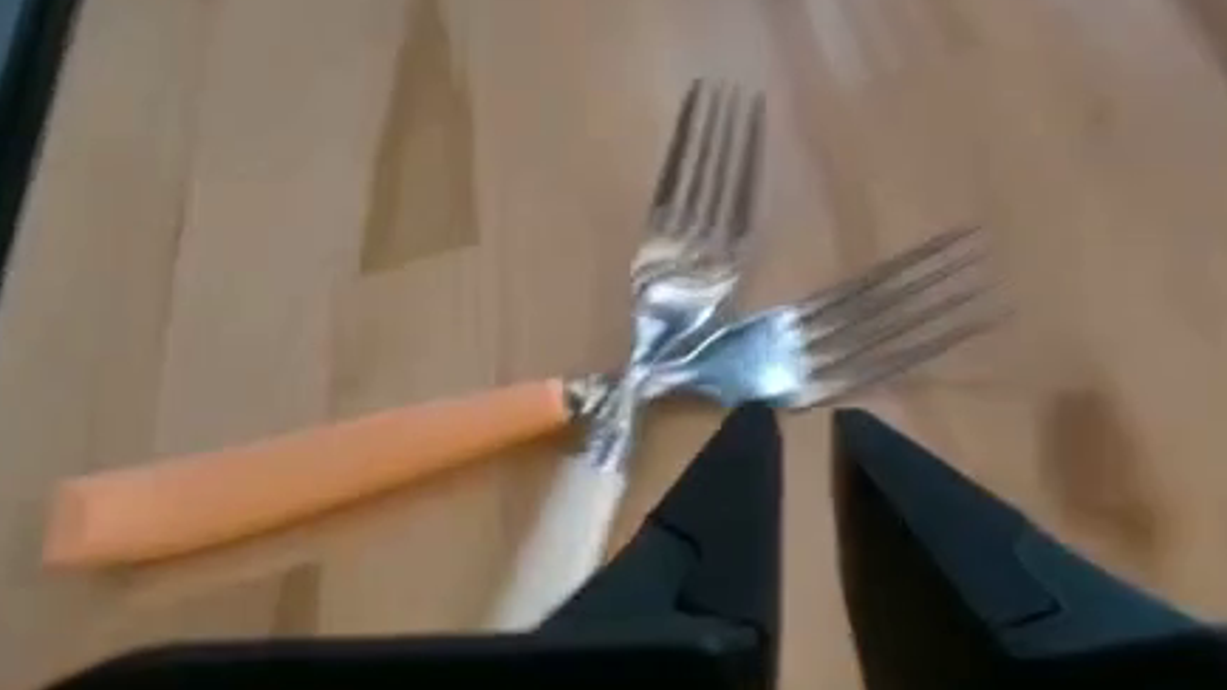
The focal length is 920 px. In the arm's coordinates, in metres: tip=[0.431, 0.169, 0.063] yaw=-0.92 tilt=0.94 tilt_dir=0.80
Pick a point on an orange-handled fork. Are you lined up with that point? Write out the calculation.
Orange-handled fork: pixel (139, 513)
Going straight down, the gripper lands at: (871, 585)
Gap right in the picture ≈ -0.149 m
Gap up in the picture ≈ 0.018 m
Picture right, in the arm's axes = (cos(yaw), sin(yaw)) = (cos(-0.92), sin(-0.92)) = (0.606, -0.796)
Picture up, in the arm's axes = (-sin(yaw), cos(yaw)) = (0.796, 0.606)
Move = gap right × picture right + gap up × picture up = -0.149 × (0.606, -0.796) + 0.018 × (0.796, 0.606) = (-0.076, 0.130) m
Goal = tip + move = (0.431, 0.169) + (-0.076, 0.130) = (0.355, 0.299) m
Length of the move = √((-0.076)² + 0.130²) = 0.151 m
Lined up (within 0.02 m)? 0.151 ≥ 0.02, so no
